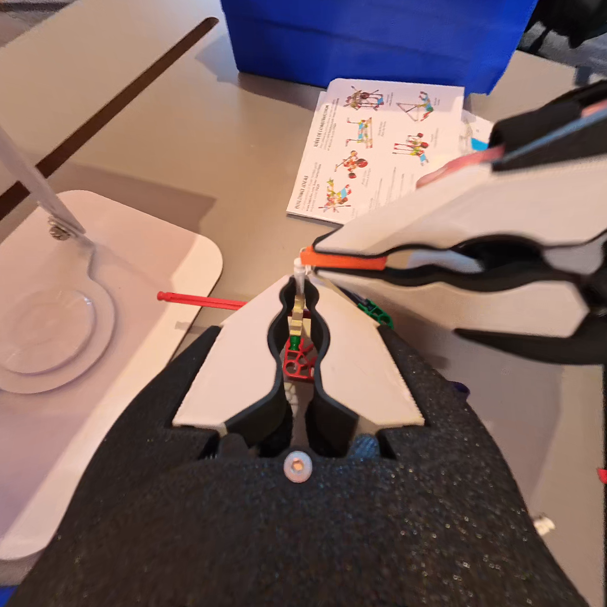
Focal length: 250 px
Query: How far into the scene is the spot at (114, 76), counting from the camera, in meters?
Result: 0.286
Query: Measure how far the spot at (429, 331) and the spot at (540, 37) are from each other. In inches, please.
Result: 88.4
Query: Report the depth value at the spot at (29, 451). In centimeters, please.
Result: 15.6
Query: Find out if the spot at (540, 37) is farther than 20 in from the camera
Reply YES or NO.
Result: YES
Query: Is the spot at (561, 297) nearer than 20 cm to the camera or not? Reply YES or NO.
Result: YES
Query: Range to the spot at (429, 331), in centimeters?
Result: 20.4
